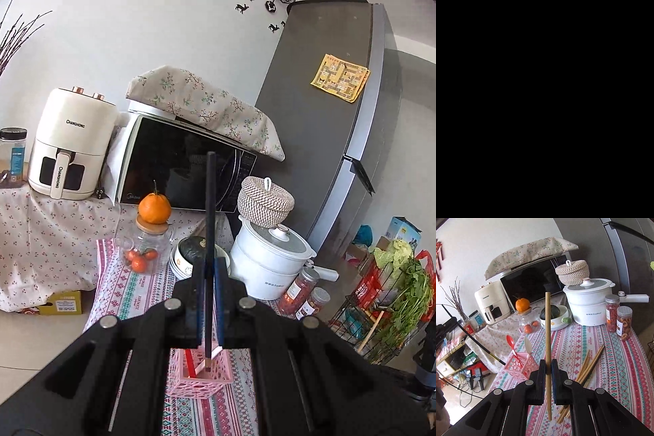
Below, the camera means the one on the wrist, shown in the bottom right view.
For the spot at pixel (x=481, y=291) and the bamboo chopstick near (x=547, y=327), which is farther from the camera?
the spot at pixel (x=481, y=291)
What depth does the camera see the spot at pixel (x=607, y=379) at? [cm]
22.4cm
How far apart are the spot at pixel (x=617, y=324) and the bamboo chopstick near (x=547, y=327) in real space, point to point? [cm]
30.8cm
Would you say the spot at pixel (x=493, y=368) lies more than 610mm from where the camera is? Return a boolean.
true
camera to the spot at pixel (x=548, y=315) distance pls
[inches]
4.7in
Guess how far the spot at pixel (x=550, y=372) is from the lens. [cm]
10.4cm
